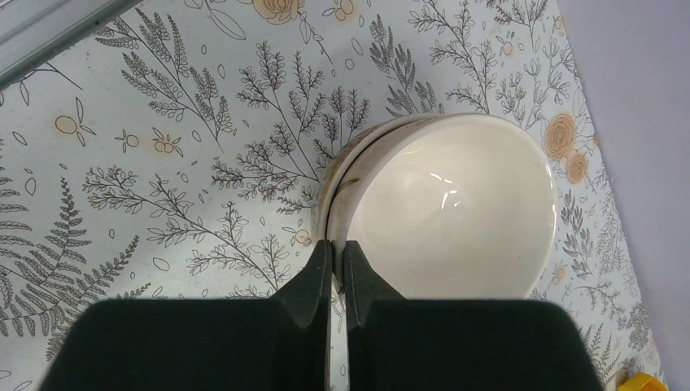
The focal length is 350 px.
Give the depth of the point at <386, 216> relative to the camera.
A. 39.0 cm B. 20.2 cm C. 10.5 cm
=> B.
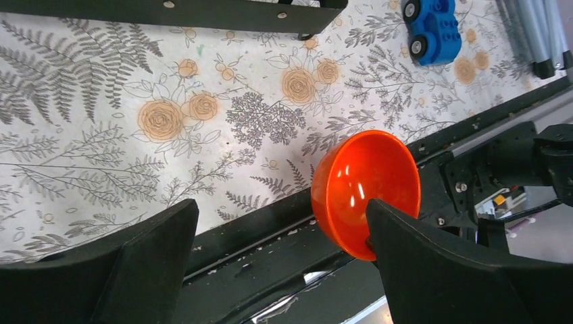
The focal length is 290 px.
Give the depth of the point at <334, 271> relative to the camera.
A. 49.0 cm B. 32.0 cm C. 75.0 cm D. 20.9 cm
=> B.
